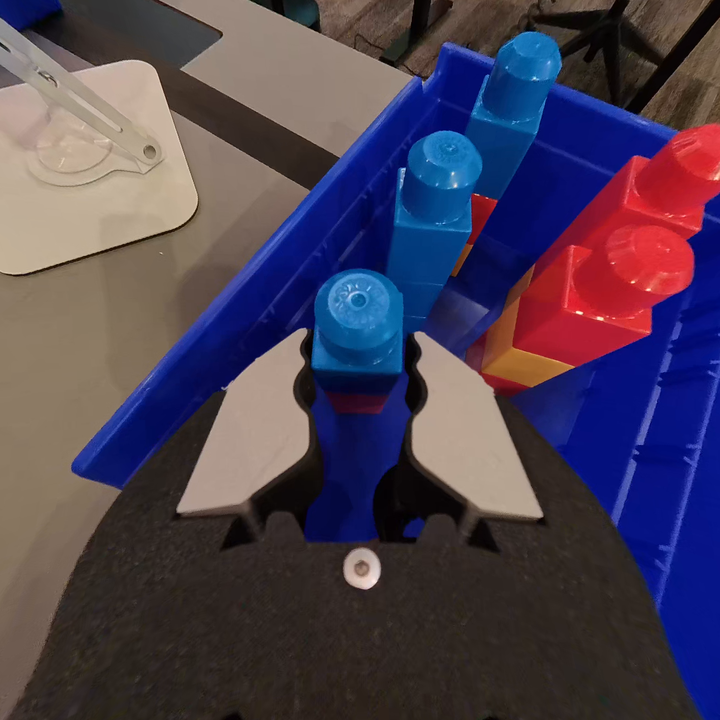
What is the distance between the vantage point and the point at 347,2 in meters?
1.550

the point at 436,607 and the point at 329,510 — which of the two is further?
the point at 329,510

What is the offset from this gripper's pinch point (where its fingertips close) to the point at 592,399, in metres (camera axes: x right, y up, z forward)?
(0.158, -0.037, 0.064)

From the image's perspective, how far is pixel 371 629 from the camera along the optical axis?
1.69 inches

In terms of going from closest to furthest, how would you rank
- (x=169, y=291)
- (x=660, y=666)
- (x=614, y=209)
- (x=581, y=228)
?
(x=660, y=666)
(x=614, y=209)
(x=581, y=228)
(x=169, y=291)

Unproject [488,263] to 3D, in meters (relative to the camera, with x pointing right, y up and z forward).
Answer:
(0.106, 0.080, 0.249)

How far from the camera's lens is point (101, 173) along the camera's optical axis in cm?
26.2

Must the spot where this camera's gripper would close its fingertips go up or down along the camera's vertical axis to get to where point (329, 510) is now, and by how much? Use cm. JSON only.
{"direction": "down", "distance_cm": 10.6}

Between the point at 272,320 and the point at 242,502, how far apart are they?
0.358 feet

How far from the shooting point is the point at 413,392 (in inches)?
4.06

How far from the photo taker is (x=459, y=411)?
0.086m

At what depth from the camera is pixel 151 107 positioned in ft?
0.963

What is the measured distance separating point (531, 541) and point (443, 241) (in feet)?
0.356

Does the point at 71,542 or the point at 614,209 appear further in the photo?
the point at 71,542

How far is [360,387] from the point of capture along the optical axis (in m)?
0.131

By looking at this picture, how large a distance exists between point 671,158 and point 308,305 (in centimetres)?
16.7

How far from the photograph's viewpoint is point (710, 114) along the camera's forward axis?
1357 mm

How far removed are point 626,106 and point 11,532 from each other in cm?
215.9

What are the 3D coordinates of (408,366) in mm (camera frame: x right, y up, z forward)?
(20, -3, 122)

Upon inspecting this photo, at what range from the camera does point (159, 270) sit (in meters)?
0.244

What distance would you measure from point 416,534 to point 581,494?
0.472 feet

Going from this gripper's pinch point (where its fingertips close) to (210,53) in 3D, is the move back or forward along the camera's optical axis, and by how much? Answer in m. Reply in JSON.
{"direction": "forward", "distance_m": 0.182}

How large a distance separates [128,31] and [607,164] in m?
0.496

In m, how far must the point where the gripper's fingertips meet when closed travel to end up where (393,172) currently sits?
0.118

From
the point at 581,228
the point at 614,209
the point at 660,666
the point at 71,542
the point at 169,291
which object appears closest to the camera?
the point at 660,666

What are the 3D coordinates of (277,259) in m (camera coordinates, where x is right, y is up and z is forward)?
(-0.037, 0.046, 0.138)

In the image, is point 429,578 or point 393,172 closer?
point 429,578
